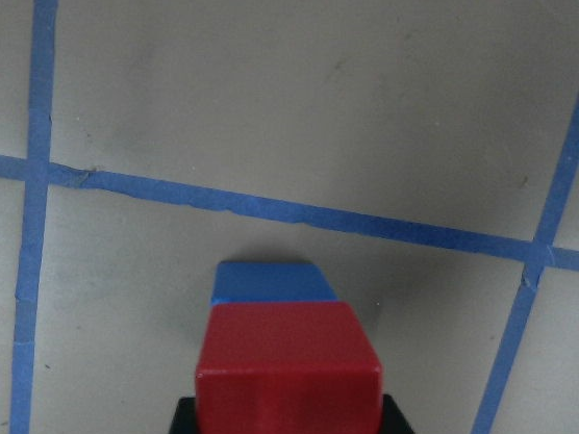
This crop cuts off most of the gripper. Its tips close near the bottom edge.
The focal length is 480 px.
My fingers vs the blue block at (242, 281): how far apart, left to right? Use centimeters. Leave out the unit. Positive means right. -1.5
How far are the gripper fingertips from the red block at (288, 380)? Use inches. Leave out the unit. 1.7
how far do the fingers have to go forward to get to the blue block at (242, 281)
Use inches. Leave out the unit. 1.8
